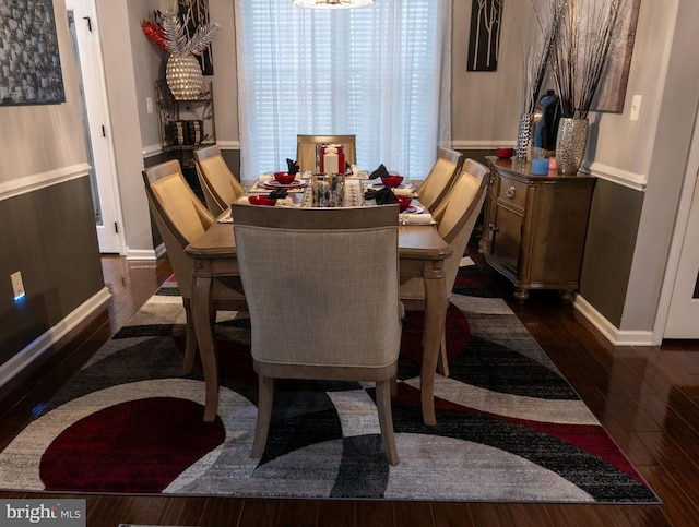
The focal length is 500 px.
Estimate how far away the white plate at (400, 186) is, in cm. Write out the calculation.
Edges: (366, 185), (413, 186)
Actual size ≈ 28.1 cm
Apparent size = sqrt((413 - 366)^2 + (186 - 185)^2) = 47 px
Depth = focal length * actual size / apparent size = 500 * 28.1 / 47 = 298.9 cm
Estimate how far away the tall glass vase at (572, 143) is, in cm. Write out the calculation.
Edges: (574, 118), (567, 175)
Actual size ≈ 35.4 cm
Apparent size = sqrt((574 - 567)^2 + (175 - 118)^2) = 57 px
Depth = focal length * actual size / apparent size = 500 * 35.4 / 57 = 310.5 cm
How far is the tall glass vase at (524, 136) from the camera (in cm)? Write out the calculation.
Edges: (528, 113), (521, 160)
Actual size ≈ 35.6 cm
Apparent size = sqrt((528 - 521)^2 + (160 - 113)^2) = 48 px
Depth = focal length * actual size / apparent size = 500 * 35.6 / 48 = 370.8 cm
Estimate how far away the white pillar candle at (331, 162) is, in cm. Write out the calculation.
Edges: (330, 146), (331, 174)
Actual size ≈ 12.8 cm
Apparent size = sqrt((331 - 330)^2 + (174 - 146)^2) = 28 px
Depth = focal length * actual size / apparent size = 500 * 12.8 / 28 = 228.6 cm
